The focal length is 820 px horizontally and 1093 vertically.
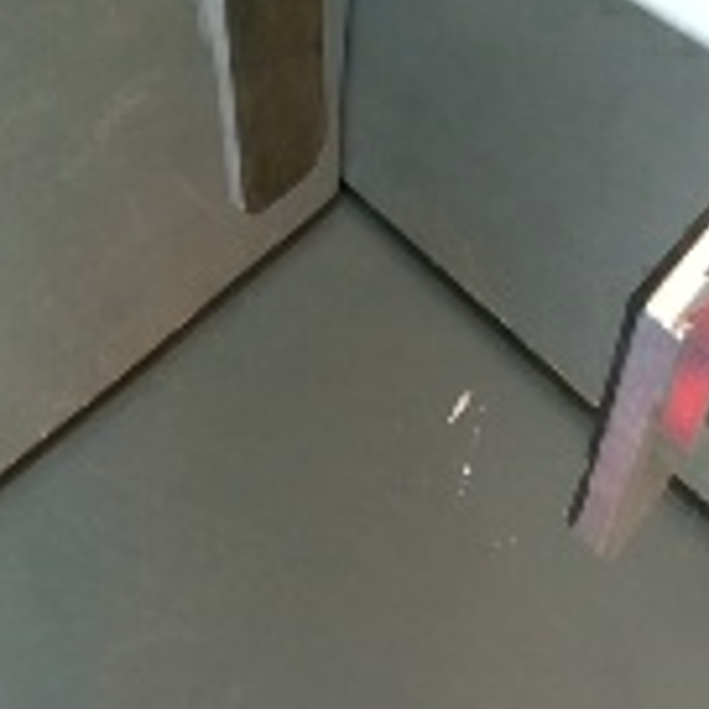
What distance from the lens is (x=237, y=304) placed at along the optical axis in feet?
1.358

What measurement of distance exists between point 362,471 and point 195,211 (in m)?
0.128

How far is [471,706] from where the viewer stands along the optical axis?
299 mm

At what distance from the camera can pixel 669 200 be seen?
35.4cm

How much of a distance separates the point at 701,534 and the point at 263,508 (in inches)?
7.34

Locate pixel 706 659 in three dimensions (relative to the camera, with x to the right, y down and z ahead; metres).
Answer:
(0.138, 0.089, 0.307)

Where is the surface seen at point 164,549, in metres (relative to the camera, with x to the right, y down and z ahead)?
(-0.079, 0.062, 0.339)

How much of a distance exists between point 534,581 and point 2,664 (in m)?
0.213

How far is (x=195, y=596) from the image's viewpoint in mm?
327

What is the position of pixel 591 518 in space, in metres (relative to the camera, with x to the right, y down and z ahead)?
(0.039, 0.020, 0.131)

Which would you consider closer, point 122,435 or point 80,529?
point 80,529

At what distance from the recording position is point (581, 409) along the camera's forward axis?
374 millimetres

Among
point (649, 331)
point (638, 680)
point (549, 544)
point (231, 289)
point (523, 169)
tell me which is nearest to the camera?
point (649, 331)

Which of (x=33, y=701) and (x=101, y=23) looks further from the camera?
(x=101, y=23)

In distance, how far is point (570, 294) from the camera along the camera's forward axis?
1.239 ft

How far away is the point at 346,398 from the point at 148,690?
133mm

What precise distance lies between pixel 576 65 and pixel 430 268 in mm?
101

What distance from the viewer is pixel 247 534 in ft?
1.122

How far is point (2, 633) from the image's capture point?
32.0 centimetres

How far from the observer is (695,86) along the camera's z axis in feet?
1.143

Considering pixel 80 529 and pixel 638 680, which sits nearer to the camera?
pixel 638 680

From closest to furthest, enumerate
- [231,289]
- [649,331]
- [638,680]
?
[649,331] < [638,680] < [231,289]

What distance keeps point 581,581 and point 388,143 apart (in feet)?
0.658
